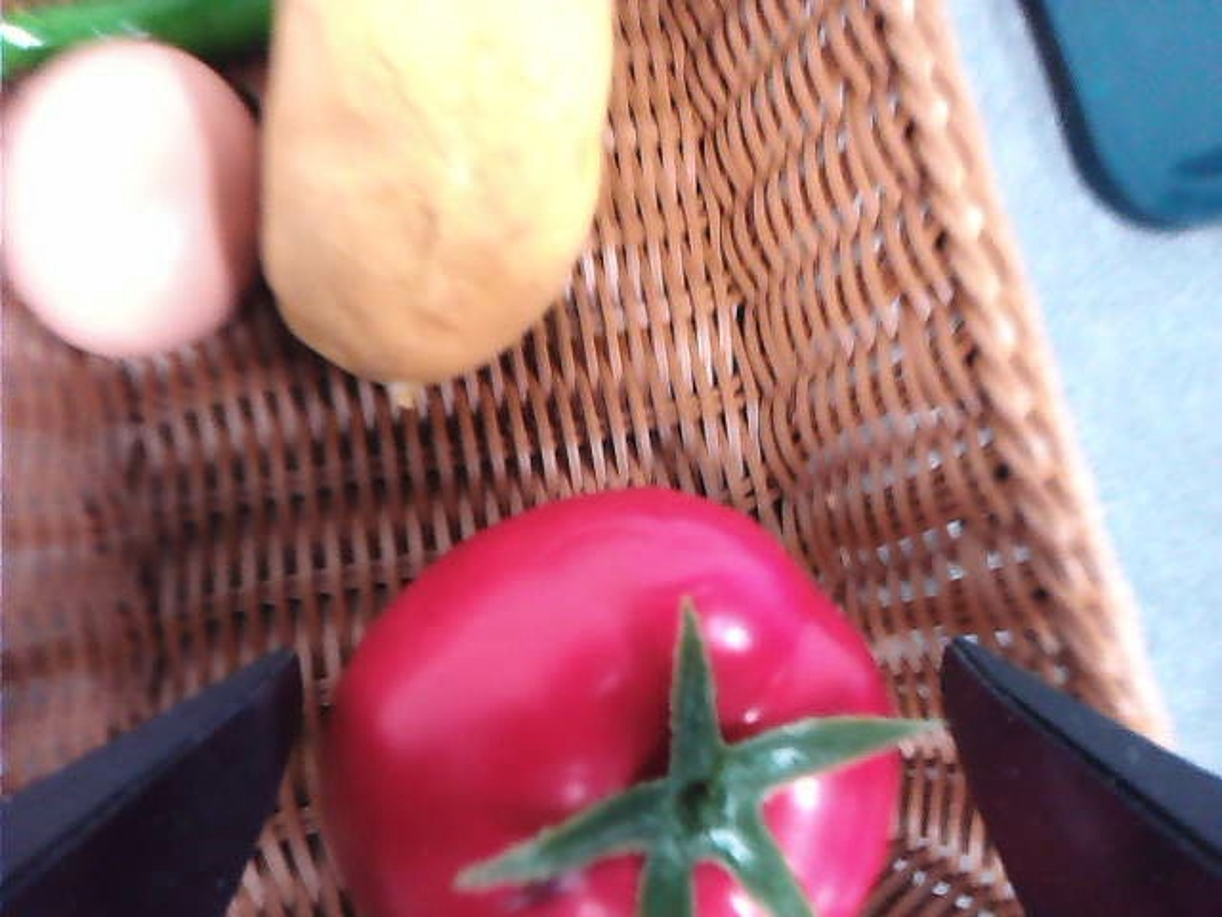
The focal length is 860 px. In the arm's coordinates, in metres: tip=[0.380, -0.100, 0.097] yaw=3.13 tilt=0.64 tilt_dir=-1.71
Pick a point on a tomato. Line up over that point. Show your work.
Tomato: pixel (503, 696)
Going straight down, the gripper lands at: (632, 667)
Gap right in the image ≈ -0.017 m
Gap up in the image ≈ -0.003 m
Image right, in the arm's axes = (cos(yaw), sin(yaw)) = (cos(3.13), sin(3.13)) = (-1.000, 0.012)
Image up, in the arm's axes = (-sin(yaw), cos(yaw)) = (-0.012, -1.000)
Move = gap right × image right + gap up × image up = -0.017 × (-1.000, 0.012) + (-0.003) × (-0.012, -1.000) = (0.017, 0.003) m
New position = tip + move = (0.380, -0.100) + (0.017, 0.003) = (0.397, -0.097) m
Distance to move = √(0.017² + 0.003²) = 0.017 m
Lined up to begin with (within 0.02 m)? 0.017 < 0.02, so yes
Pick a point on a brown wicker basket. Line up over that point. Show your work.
Brown wicker basket: pixel (791, 335)
Going straight down, the gripper lands at: (632, 667)
Gap right in the image ≈ 0.040 m
Gap up in the image ≈ 0.072 m
Image right, in the arm's axes = (cos(yaw), sin(yaw)) = (cos(3.13), sin(3.13)) = (-1.000, 0.012)
Image up, in the arm's axes = (-sin(yaw), cos(yaw)) = (-0.012, -1.000)
Move = gap right × image right + gap up × image up = 0.040 × (-1.000, 0.012) + 0.072 × (-0.012, -1.000) = (-0.041, -0.072) m
New position = tip + move = (0.380, -0.100) + (-0.041, -0.072) = (0.339, -0.172) m
Distance to move = √((-0.041)² + (-0.072)²) = 0.083 m
Lined up to begin with (within 0.02 m)? 0.083 ≥ 0.02, so no
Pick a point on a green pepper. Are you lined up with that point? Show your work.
Green pepper: pixel (210, 33)
Going straight down, the gripper lands at: (632, 667)
Gap right in the image ≈ -0.080 m
Gap up in the image ≈ 0.126 m
Image right, in the arm's axes = (cos(yaw), sin(yaw)) = (cos(3.13), sin(3.13)) = (-1.000, 0.012)
Image up, in the arm's axes = (-sin(yaw), cos(yaw)) = (-0.012, -1.000)
Move = gap right × image right + gap up × image up = -0.080 × (-1.000, 0.012) + 0.126 × (-0.012, -1.000) = (0.078, -0.127) m
New position = tip + move = (0.380, -0.100) + (0.078, -0.127) = (0.458, -0.227) m
Distance to move = √(0.078² + (-0.127)²) = 0.149 m
Lined up (within 0.02 m)? 0.149 ≥ 0.02, so no
